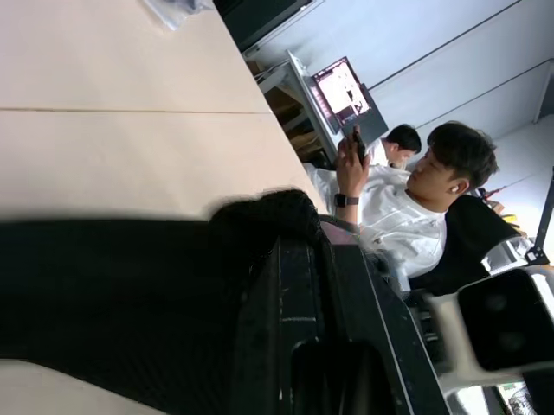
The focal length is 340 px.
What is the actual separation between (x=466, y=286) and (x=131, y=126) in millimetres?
270

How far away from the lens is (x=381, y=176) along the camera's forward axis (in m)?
1.17

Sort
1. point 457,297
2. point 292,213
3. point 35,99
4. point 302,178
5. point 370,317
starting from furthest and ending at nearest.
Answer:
point 302,178, point 35,99, point 457,297, point 292,213, point 370,317

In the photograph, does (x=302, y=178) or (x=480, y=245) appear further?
(x=480, y=245)

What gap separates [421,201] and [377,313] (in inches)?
41.62

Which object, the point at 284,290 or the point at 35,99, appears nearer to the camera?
the point at 284,290

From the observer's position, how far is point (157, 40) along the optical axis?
405 millimetres

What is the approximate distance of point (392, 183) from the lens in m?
1.13

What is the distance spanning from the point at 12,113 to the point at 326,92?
168.9cm

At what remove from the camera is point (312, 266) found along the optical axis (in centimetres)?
7.2

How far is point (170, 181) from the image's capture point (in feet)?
0.99

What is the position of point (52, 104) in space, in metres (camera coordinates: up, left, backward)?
(0.069, 0.152, -0.226)

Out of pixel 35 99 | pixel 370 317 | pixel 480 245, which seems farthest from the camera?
pixel 480 245

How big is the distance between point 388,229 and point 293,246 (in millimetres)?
985

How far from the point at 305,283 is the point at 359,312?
12mm

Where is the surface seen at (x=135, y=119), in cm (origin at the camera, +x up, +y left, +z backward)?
(7.6, 12.6, -29.8)

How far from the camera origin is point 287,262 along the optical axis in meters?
0.07

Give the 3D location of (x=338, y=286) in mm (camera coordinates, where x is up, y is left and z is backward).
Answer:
(-15, -11, -65)

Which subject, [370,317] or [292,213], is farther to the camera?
[292,213]

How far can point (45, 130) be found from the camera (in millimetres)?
211

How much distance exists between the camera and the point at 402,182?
112.3 cm

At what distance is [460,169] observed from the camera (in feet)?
3.07

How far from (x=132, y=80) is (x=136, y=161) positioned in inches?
3.88
